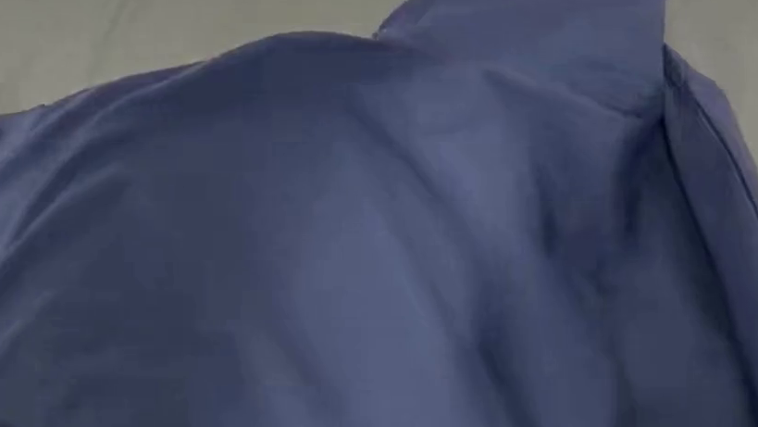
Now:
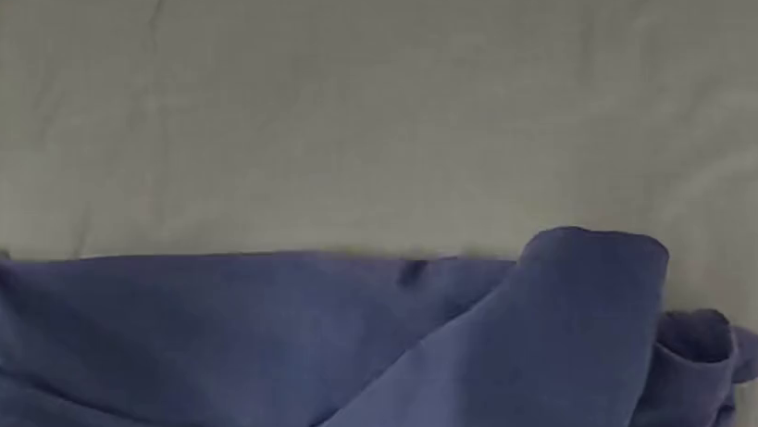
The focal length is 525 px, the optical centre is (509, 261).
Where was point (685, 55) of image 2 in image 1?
out of view
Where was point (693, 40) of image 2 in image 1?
out of view
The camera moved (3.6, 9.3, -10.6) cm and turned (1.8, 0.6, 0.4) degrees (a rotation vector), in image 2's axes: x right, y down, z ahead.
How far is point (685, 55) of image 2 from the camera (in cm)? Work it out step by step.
Match in image 1: out of view, so can't triangulate
Estimated depth ≈ 31.3 cm
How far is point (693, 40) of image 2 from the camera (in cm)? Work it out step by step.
Match in image 1: out of view, so can't triangulate
Estimated depth ≈ 31.9 cm
